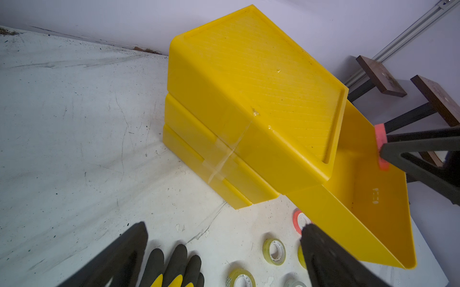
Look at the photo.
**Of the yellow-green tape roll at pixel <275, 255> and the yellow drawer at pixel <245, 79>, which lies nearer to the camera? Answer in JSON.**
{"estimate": "yellow drawer"}

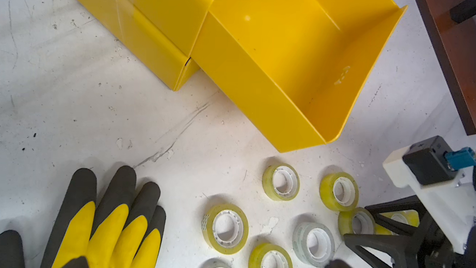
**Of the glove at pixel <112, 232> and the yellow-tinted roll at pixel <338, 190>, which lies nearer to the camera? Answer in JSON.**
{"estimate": "glove"}

